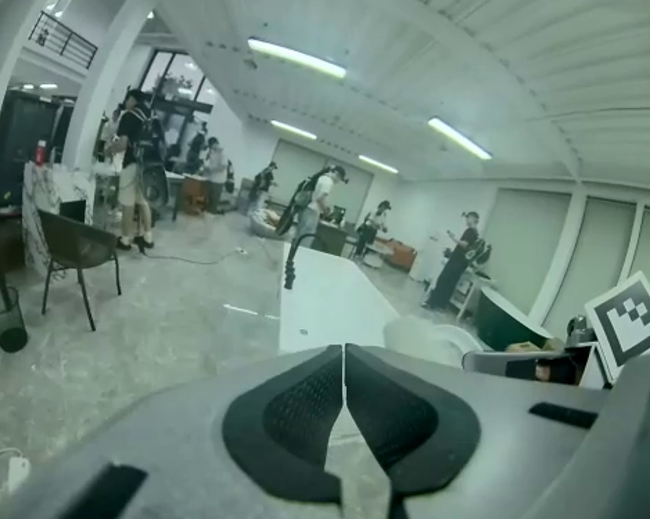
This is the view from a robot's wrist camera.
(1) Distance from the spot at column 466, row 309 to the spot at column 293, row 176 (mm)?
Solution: 5172 millimetres
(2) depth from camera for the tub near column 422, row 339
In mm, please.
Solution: 218 millimetres
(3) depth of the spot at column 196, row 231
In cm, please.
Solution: 306.1 centimetres
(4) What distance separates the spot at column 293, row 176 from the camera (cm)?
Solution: 553.2 centimetres
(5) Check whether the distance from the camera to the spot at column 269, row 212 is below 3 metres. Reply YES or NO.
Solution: NO
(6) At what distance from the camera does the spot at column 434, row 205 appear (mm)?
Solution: 4761 millimetres
